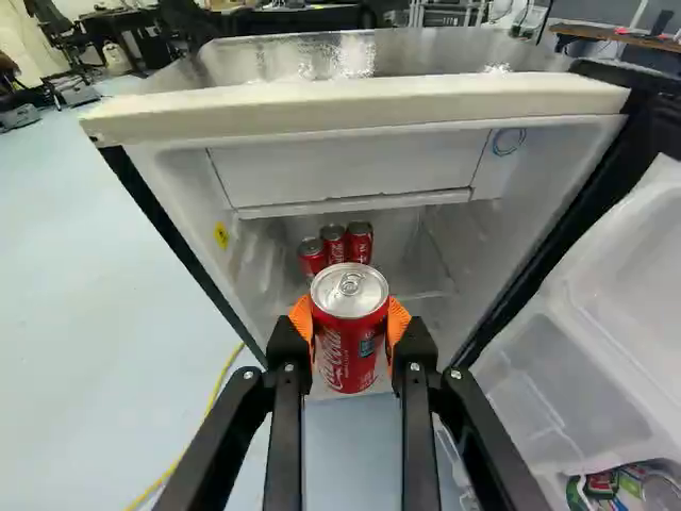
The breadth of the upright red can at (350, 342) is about 42 mm.
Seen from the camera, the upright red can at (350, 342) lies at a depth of 149 mm.
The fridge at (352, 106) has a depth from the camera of 190 mm.
